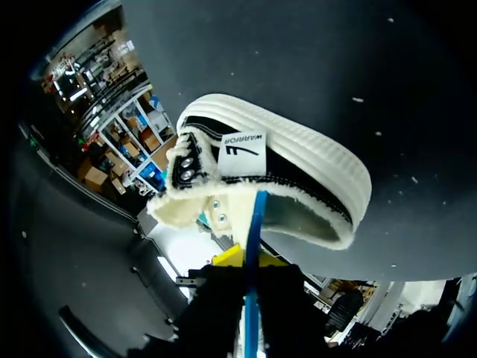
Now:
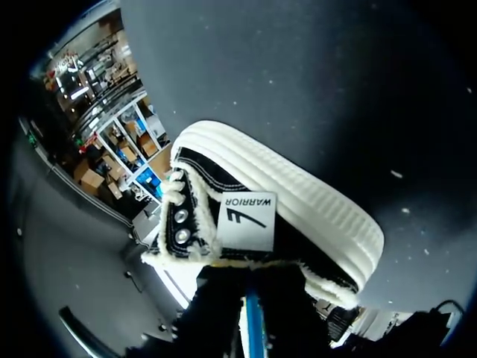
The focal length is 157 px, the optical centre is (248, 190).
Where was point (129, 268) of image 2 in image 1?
[135, 263]
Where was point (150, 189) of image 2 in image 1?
[153, 184]
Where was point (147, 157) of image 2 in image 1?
[150, 152]
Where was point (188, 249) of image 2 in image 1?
[192, 181]
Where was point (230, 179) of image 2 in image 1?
[229, 129]
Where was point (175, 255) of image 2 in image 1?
[180, 187]
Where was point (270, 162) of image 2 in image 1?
[263, 116]
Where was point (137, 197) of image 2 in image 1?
[141, 192]
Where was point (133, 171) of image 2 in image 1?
[136, 166]
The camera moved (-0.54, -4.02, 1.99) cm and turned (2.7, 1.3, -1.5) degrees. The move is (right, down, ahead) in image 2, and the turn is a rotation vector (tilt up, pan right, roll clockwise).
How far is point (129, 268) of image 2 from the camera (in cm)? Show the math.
Same point in image 1: (135, 263)
Lens distortion: too large to triangulate
Estimated depth ≈ 281.4 cm
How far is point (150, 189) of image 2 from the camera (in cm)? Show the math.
Same point in image 1: (153, 184)
Lens distortion: too large to triangulate
Estimated depth ≈ 297.4 cm
